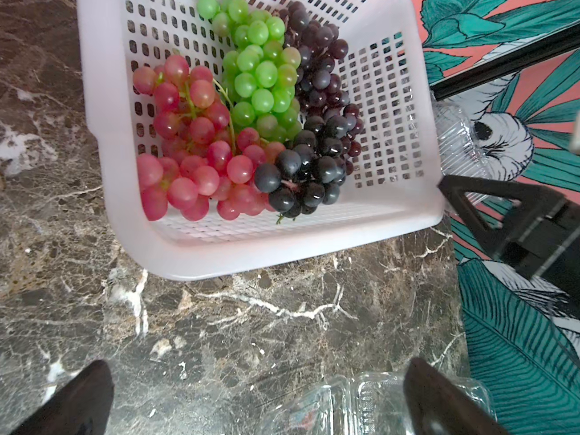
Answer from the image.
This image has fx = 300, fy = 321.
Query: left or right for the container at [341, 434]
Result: right
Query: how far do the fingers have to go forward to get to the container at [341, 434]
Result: 12.6 cm
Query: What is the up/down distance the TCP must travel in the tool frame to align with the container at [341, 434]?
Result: down: 27.3 cm
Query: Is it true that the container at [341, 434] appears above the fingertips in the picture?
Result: no
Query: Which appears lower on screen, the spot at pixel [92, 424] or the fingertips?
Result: the spot at pixel [92, 424]
